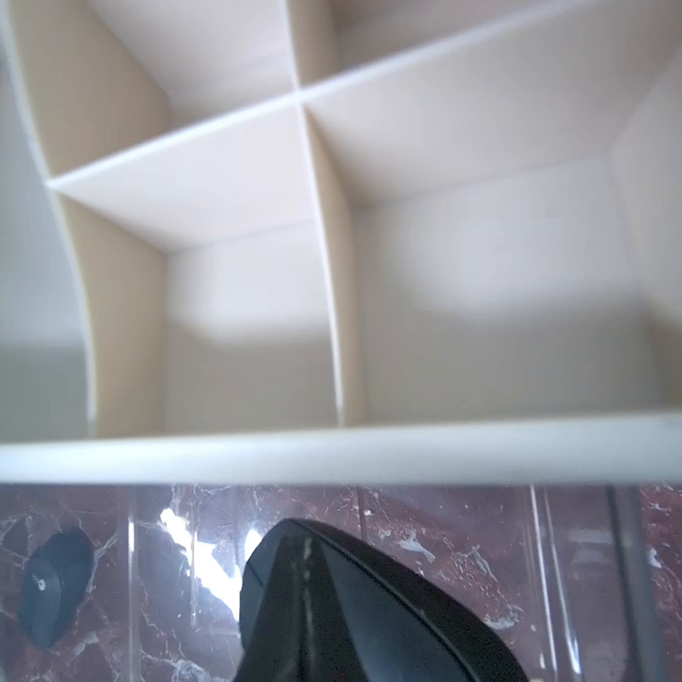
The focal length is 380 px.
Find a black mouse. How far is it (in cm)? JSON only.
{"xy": [60, 564], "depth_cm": 36.0}
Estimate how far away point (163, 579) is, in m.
0.349
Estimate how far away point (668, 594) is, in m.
0.231
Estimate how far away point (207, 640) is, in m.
0.326
